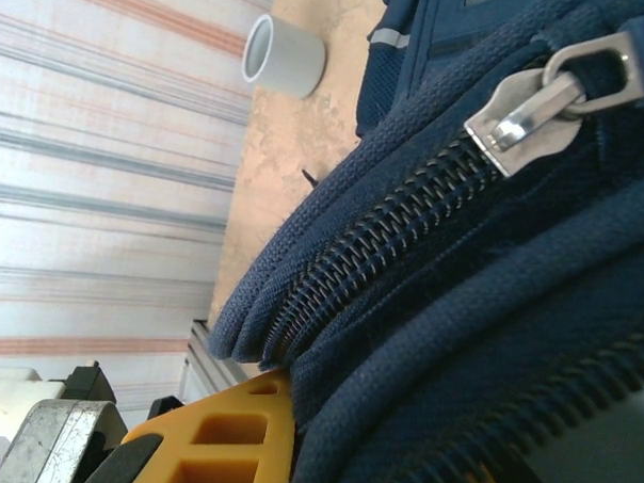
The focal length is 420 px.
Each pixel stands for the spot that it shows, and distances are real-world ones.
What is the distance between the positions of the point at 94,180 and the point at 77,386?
1.861ft

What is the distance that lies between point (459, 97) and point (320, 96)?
0.441 metres

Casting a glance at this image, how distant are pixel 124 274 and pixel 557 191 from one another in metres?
0.714

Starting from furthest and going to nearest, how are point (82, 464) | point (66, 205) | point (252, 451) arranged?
point (66, 205) → point (82, 464) → point (252, 451)

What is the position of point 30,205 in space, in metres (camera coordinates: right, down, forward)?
(-0.417, -0.052, 0.585)

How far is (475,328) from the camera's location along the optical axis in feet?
0.180

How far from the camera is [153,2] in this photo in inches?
23.76

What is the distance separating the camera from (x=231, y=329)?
0.260ft

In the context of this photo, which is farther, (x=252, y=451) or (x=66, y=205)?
(x=66, y=205)

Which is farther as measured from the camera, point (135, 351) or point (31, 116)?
point (135, 351)

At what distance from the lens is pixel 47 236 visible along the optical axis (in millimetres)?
606

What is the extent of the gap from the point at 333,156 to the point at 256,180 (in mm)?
190

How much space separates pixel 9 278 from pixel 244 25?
0.533m

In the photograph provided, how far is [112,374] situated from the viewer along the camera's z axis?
70.5 centimetres

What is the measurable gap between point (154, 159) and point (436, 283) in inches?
26.37

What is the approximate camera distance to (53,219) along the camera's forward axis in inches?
23.81

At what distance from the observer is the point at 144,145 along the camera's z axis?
64.5cm

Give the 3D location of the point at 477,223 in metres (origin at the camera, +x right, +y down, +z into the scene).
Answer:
(0.024, -0.003, 0.066)

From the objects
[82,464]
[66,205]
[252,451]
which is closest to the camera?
[252,451]

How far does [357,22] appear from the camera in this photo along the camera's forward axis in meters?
0.435

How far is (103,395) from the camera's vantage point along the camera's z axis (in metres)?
0.145

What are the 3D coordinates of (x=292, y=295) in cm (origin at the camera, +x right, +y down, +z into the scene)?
(-0.5, 1.0, 7.3)

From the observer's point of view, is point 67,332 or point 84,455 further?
point 67,332
